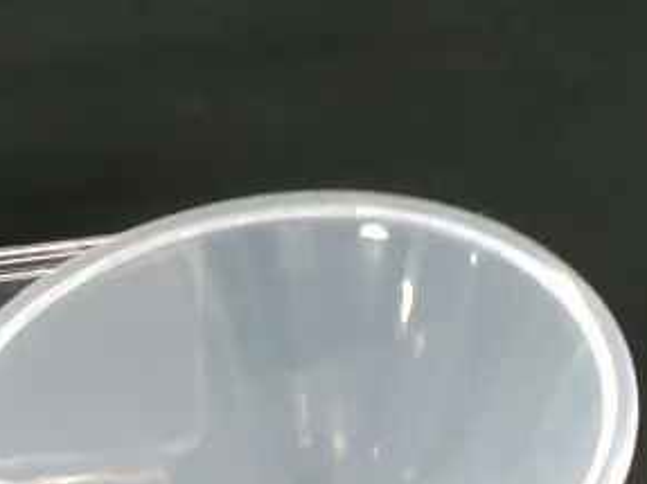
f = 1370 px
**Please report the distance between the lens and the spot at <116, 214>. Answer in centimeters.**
Approximately 46.0 centimeters.

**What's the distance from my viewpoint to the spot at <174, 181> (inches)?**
Approximately 18.5 inches.

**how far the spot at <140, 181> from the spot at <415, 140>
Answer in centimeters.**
Close to 9.4 centimeters.

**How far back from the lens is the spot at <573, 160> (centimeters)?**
Estimated at 45.7 centimeters.

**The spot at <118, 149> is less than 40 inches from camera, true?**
Yes

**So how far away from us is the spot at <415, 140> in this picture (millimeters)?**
475 millimeters.

